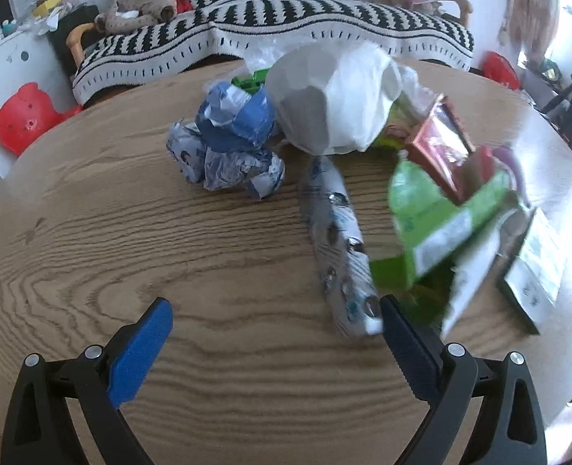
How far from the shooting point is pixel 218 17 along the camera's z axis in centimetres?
58.4

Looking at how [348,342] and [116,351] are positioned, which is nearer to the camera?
[116,351]

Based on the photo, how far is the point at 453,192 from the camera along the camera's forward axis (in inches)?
5.79

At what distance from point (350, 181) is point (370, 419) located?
0.512 feet

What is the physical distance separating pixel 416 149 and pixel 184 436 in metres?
0.218

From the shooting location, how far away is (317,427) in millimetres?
98

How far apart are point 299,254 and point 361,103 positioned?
0.309 ft

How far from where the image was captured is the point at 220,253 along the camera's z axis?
154 millimetres

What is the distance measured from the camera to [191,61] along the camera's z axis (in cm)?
66.3

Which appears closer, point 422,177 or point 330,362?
point 422,177

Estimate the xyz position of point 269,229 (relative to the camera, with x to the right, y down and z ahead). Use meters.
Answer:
(-0.010, -0.002, 0.162)

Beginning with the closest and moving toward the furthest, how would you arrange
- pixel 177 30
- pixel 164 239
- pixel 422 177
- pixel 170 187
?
pixel 422 177, pixel 164 239, pixel 170 187, pixel 177 30

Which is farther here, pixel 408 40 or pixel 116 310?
pixel 408 40

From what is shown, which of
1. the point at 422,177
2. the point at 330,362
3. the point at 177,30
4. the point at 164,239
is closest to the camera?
the point at 422,177

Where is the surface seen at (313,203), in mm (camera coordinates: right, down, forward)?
(17, -17, 152)

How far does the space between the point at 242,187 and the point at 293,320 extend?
0.102 meters

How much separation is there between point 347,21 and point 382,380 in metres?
0.930

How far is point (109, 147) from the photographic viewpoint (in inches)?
9.19

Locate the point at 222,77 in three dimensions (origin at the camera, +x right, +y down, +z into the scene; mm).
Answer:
(-87, -220, 300)

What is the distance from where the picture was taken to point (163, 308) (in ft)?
0.339

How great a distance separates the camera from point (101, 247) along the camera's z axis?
0.523 ft

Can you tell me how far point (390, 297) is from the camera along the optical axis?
0.338 ft

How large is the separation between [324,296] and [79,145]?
1.206ft
